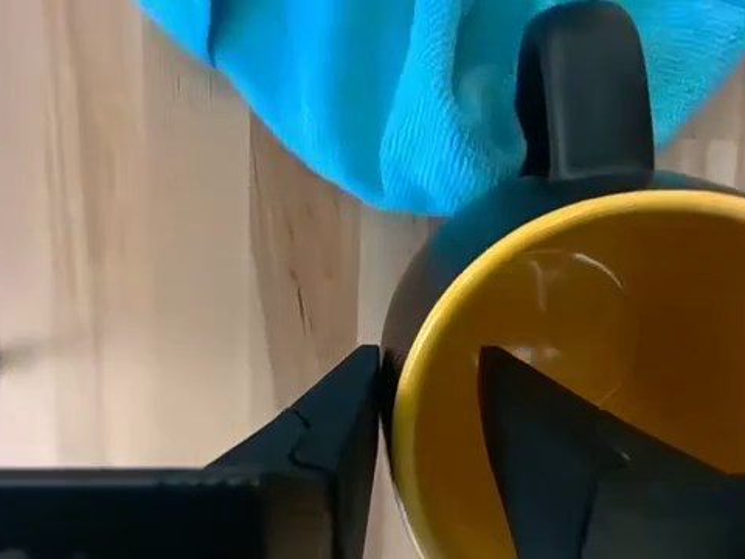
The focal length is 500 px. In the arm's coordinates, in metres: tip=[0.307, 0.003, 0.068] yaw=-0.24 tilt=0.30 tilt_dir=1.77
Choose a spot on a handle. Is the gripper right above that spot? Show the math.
Handle: at (582, 93)
Where the gripper would land: (437, 371)
Gap right in the image ≈ 0.027 m
Gap up in the image ≈ 0.056 m
Image right, in the arm's axes = (cos(yaw), sin(yaw)) = (cos(-0.24), sin(-0.24)) = (0.971, -0.238)
Image up, in the arm's axes = (-sin(yaw), cos(yaw)) = (0.238, 0.971)
Move = gap right × image right + gap up × image up = 0.027 × (0.971, -0.238) + 0.056 × (0.238, 0.971) = (0.040, 0.048) m
Goal = tip + move = (0.307, 0.003) + (0.040, 0.048) = (0.347, 0.051) m
Length of the move = √(0.040² + 0.048²) = 0.062 m
Lined up (within 0.02 m)? 0.062 ≥ 0.02, so no
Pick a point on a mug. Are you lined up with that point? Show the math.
Mug: at (686, 302)
Where the gripper would land: (437, 371)
Gap right in the image ≈ 0.063 m
Gap up in the image ≈ 0.012 m
Image right, in the arm's axes = (cos(yaw), sin(yaw)) = (cos(-0.24), sin(-0.24)) = (0.971, -0.238)
Image up, in the arm's axes = (-sin(yaw), cos(yaw)) = (0.238, 0.971)
Move = gap right × image right + gap up × image up = 0.063 × (0.971, -0.238) + 0.012 × (0.238, 0.971) = (0.064, -0.003) m
Goal = tip + move = (0.307, 0.003) + (0.064, -0.003) = (0.371, 0.000) m
Length of the move = √(0.064² + (-0.003)²) = 0.064 m
Lined up (within 0.02 m)? 0.064 ≥ 0.02, so no
